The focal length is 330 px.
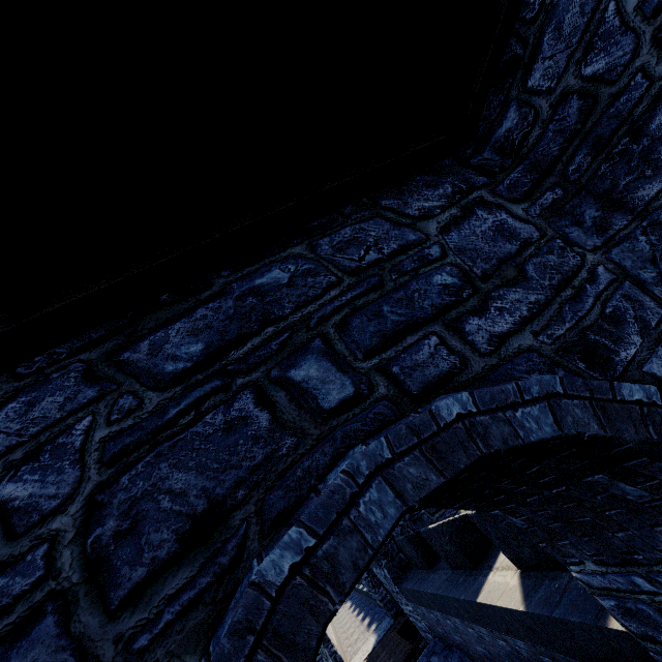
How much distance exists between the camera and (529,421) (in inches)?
59.6

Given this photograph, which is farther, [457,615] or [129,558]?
[457,615]

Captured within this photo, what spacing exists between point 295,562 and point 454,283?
1.75 meters

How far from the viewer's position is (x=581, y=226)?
258cm

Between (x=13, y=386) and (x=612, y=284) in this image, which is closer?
(x=13, y=386)

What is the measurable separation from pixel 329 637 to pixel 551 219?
20441mm

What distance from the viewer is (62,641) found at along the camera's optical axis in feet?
3.60

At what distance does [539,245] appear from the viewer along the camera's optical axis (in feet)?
7.93

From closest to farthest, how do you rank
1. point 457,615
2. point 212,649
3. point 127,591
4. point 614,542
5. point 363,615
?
point 212,649 → point 127,591 → point 614,542 → point 457,615 → point 363,615

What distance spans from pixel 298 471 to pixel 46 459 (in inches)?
42.6

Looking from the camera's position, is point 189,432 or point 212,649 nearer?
point 212,649

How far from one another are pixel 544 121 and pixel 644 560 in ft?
10.9

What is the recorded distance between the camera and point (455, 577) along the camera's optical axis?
6.96 m

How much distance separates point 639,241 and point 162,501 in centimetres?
342

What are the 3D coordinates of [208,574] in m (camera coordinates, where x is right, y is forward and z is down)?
(-0.45, 1.21, 0.89)

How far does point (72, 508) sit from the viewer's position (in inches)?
51.9

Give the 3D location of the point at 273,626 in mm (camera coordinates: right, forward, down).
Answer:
(-185, 1068, 953)

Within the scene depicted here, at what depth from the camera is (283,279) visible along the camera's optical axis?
210 cm

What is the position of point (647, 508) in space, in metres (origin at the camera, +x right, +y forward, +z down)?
(1.87, 1.95, 1.05)

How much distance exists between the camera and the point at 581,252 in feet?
7.84

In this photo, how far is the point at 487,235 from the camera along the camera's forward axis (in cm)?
246

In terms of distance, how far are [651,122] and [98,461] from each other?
12.7ft

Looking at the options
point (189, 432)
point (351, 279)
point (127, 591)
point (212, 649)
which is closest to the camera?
point (212, 649)
